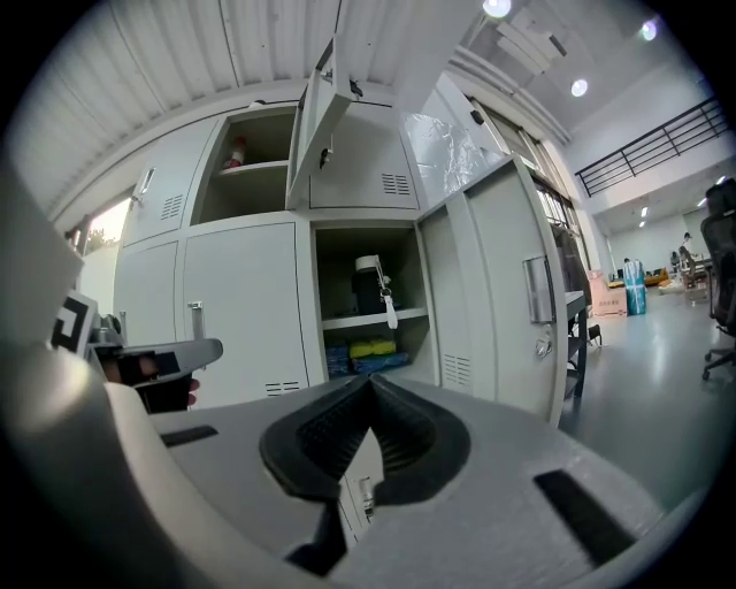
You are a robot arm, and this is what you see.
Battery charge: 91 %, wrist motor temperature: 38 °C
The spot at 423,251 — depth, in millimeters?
382 mm

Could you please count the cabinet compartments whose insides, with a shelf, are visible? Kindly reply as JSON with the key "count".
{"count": 2}

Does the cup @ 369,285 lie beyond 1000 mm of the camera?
No

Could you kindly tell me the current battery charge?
The battery charge is 91 %.

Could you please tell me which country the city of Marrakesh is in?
Morocco

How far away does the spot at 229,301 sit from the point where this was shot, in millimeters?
282 mm

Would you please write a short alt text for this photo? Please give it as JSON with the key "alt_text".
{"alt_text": "Fisheye view past a gripper towards pale metal cabinets, some with their doors open, in a bright indoor space"}

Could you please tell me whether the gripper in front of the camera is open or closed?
The gripper is closed, with the tips of its jaws together.

